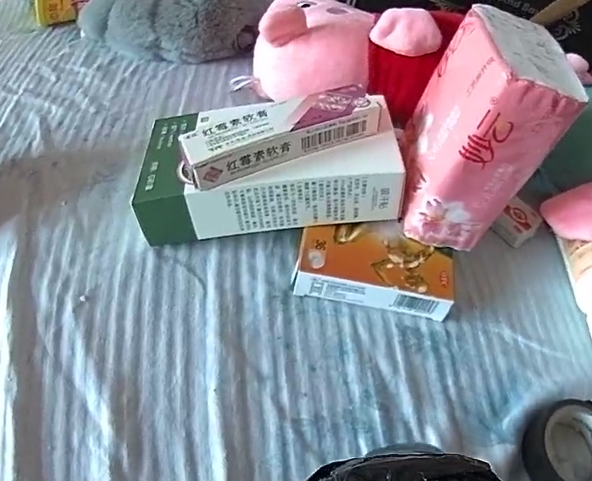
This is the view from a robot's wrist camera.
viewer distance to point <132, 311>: 254 mm.
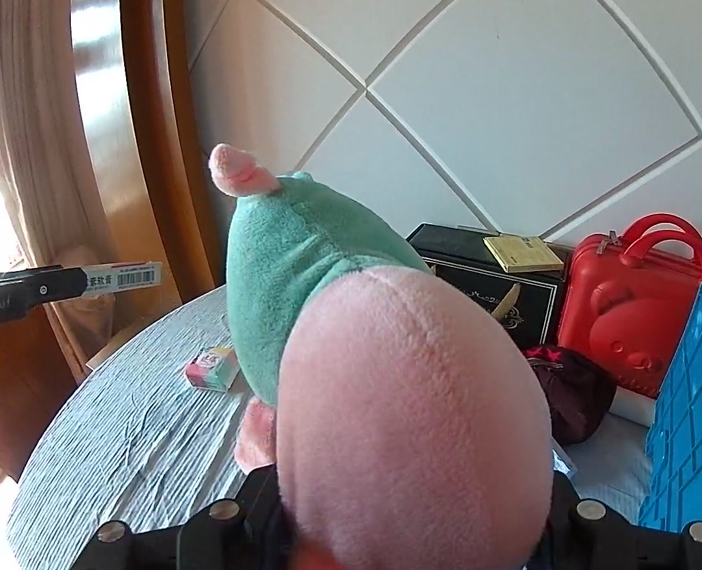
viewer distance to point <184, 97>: 812 mm.
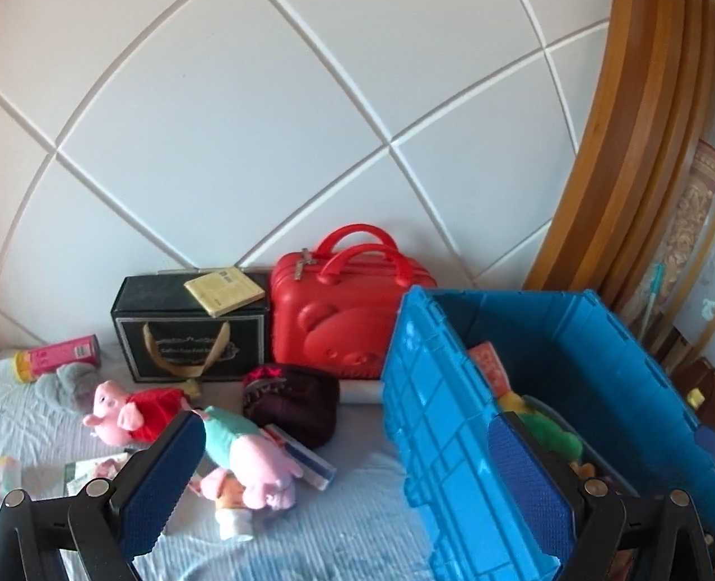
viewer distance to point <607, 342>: 512 mm.
